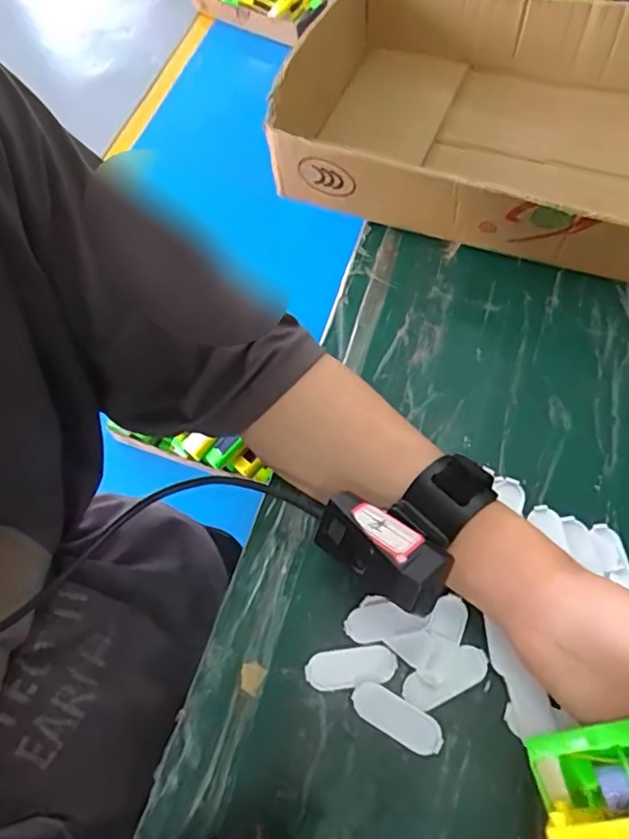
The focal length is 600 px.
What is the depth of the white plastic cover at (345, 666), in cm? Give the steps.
Edge pixels: (304, 675), (397, 661)
Real span ≈ 5.2 cm
Span in pixels = √((397 - 304)² + (675 - 661)²) = 94 px
Distance = focal length × real span / span in pixels = 600 × 5.2 / 94 = 33.2 cm
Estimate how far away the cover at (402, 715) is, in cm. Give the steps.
Edge pixels: (353, 691), (441, 746)
Real span ≈ 5.6 cm
Span in pixels = √((441 - 353)² + (746 - 691)²) = 104 px
Distance = focal length × real span / span in pixels = 600 × 5.6 / 104 = 32.3 cm
